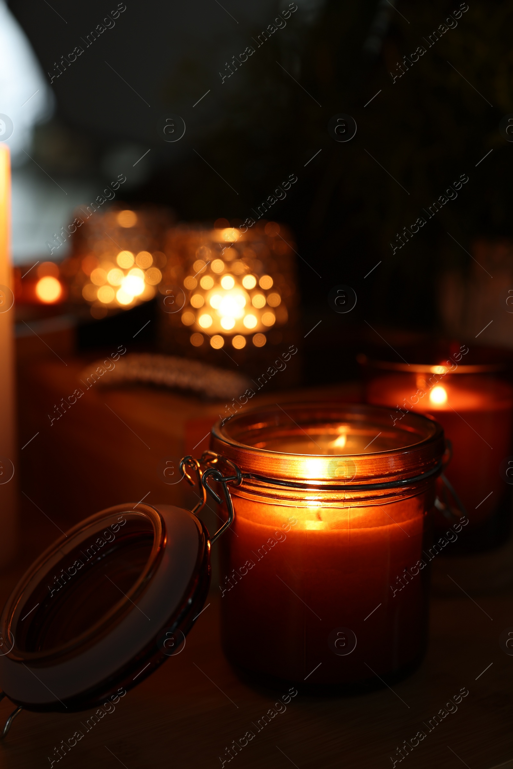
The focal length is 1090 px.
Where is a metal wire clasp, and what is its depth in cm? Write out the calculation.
Location: (215, 477)
Endpoints: (203, 453), (228, 526)
Size in the image = sqrt((228 - 203)^2 + (526 - 453)^2) = 77 px
True size ≈ 2.9 cm
Distance from the camera = focal length * true size / size in the image = 1090 * 2.9 / 77 = 41.1 cm
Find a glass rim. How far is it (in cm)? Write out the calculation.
Location: (333, 463)
Endpoints: (211, 443), (444, 447)
Size in the image = sqrt((444 - 211)^2 + (447 - 443)^2) = 233 px
True size ≈ 8.5 cm
Distance from the camera = focal length * true size / size in the image = 1090 * 8.5 / 233 = 39.8 cm
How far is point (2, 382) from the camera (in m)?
0.49
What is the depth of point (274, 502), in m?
0.40
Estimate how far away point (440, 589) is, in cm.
48.6
